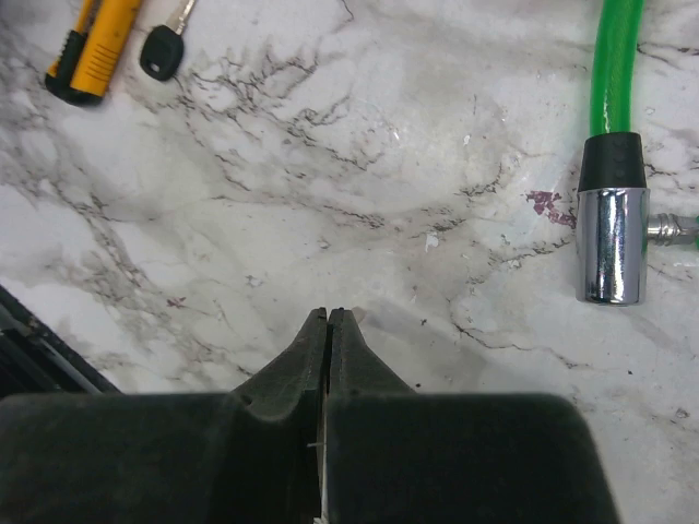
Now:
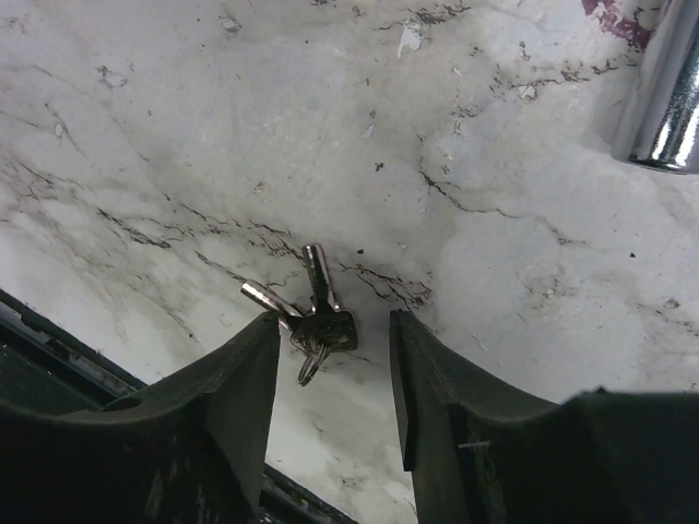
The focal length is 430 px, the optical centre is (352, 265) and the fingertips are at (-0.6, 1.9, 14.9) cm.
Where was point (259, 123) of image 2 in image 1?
[342, 300]
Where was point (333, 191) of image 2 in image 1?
[394, 342]
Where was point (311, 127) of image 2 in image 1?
[376, 299]
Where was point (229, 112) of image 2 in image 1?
[324, 295]
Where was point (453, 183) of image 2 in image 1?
[477, 329]
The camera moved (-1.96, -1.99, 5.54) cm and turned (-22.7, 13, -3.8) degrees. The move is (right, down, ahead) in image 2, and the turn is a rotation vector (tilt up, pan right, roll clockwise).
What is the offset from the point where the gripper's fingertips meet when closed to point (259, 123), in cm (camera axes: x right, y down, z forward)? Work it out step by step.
In image 1: (342, 300)
Lens distortion: small
Corrected for the turn = (342, 300) rotated by (22.7, -13, 3.8) degrees = (241, 118)
Parallax in x = 241 - 259 = -18 px
Pixels from centre = 241 - 352 = -111 px
Depth = (focal length * move right - pixels from centre * move ahead) / parallax = (430 * (-1.96) - (-111) * 5.54) / (-18) = (-842.8 - (-614.94)) / (-18) = -227.86 / (-18) = 12.7 cm
Right of the camera = (x - centre x) * depth / focal length = (259 - 352) * 12.7 / 430 = -2.7 cm
Down from the camera = (y - centre y) * depth / focal length = (123 - 265) * 12.7 / 430 = -4.2 cm
From the fingertips = (right, down, depth) - fingertips = (-2.7, -4.2, 12.7) - (-0.6, 1.9, 14.9) = (-2.1, -6.1, -2.2) cm
Between the fingers? no
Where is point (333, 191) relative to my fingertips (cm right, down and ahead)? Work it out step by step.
In image 1: (394, 342)
Lens distortion: small
Corrected for the turn = (394, 342) rotated by (22.7, -13, 3.8) degrees = (295, 168)
Parallax in x = 295 - 333 = -38 px
Pixels from centre = 295 - 352 = -57 px
Depth = (focal length * move right - pixels from centre * move ahead) / parallax = (430 * (-1.96) - (-57) * 5.54) / (-38) = (-842.8 - (-315.78)) / (-38) = -527.02 / (-38) = 13.9 cm
Right of the camera = (x - centre x) * depth / focal length = (333 - 352) * 13.9 / 430 = -0.6 cm
Down from the camera = (y - centre y) * depth / focal length = (191 - 265) * 13.9 / 430 = -2.4 cm
From the fingertips = (right, down, depth) - fingertips = (-0.6, -2.4, 13.9) - (-0.6, 1.9, 14.9) = (0.0, -4.3, -1.0) cm
Between the fingers? no
